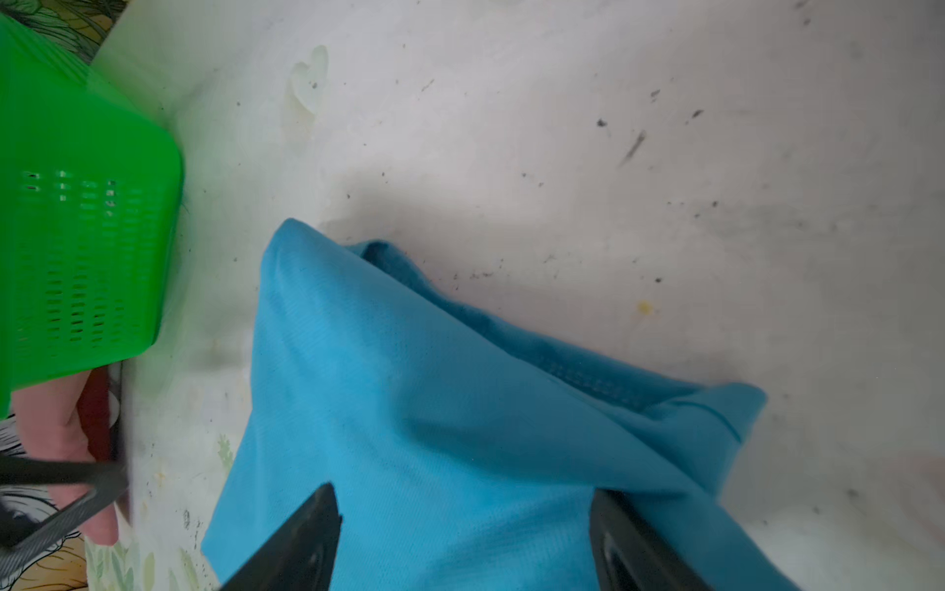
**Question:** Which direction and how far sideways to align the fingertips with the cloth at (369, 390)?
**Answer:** Left 3.2 cm.

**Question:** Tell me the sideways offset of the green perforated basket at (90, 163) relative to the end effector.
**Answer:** Left 24.4 cm.

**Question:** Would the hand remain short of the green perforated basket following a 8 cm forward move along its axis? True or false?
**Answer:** True.

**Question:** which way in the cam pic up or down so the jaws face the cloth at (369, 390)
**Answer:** Up.

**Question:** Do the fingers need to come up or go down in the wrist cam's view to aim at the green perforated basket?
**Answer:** Up.

